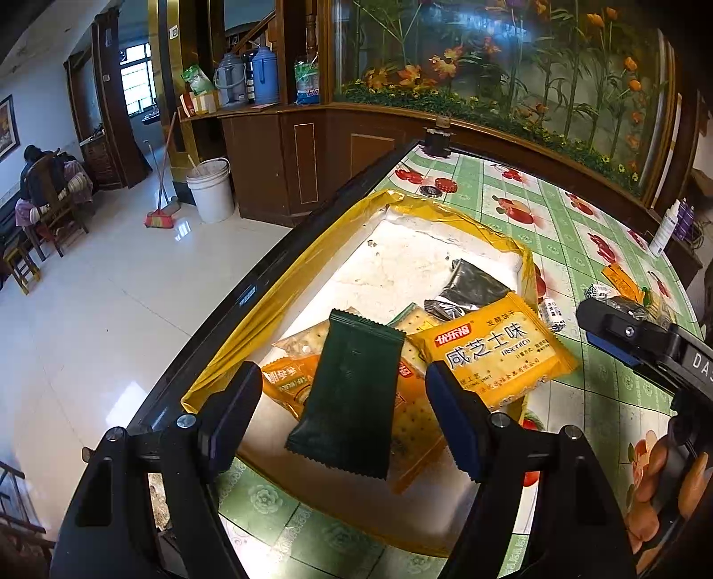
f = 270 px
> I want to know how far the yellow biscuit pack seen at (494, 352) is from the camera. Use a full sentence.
The yellow biscuit pack seen at (494, 352) has a depth from the camera of 15.1 centimeters.
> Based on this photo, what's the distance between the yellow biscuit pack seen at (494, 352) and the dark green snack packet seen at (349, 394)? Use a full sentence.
Going straight from the yellow biscuit pack seen at (494, 352) to the dark green snack packet seen at (349, 394) covers 9.4 centimeters.
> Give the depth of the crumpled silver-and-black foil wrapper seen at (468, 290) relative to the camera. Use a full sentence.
The distance between the camera and the crumpled silver-and-black foil wrapper seen at (468, 290) comes out to 21.9 centimeters.
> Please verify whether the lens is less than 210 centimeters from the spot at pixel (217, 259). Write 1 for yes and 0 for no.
1
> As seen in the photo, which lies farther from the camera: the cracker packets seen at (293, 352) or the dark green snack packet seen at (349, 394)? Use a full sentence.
When the cracker packets seen at (293, 352) and the dark green snack packet seen at (349, 394) are compared by camera distance, the farther is the cracker packets.
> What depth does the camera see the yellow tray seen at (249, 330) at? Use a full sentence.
The yellow tray seen at (249, 330) is at a depth of 17.5 centimeters.
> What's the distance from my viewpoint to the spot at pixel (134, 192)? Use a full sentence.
The distance between the lens and the spot at pixel (134, 192) is 235.4 centimeters.
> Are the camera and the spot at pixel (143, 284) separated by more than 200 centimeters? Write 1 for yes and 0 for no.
0
